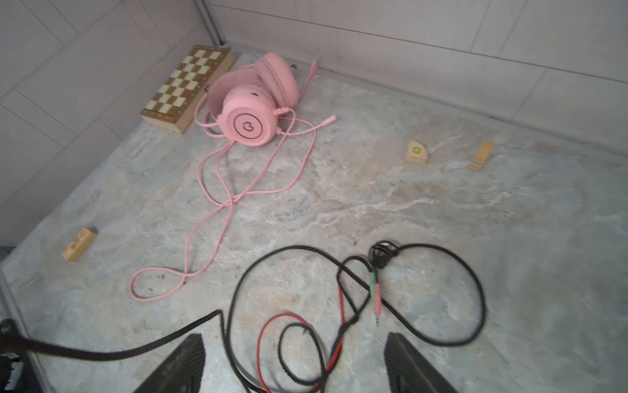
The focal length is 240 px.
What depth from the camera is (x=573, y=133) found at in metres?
0.40

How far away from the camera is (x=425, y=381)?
0.219 ft

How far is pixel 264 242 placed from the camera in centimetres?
37.6

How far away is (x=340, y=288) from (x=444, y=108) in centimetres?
34.3

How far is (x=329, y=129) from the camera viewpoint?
46.5 centimetres

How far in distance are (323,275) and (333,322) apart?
5.8cm

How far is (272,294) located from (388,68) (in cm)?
44.4

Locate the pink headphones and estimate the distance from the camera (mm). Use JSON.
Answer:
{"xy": [248, 123], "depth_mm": 424}

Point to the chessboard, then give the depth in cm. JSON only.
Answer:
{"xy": [188, 86], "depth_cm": 55.9}

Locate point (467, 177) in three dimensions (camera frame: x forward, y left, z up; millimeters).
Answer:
(380, -226, 24)

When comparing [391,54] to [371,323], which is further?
[391,54]

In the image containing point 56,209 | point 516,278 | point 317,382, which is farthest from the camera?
point 56,209

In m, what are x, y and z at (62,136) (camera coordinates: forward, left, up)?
(0.502, 0.573, 0.130)

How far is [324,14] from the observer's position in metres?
0.49

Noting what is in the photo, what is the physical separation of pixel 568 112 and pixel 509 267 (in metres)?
0.24

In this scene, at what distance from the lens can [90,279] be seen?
39.1 centimetres

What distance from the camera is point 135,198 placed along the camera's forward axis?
0.46 meters

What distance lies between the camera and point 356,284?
329 millimetres

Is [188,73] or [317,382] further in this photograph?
[188,73]
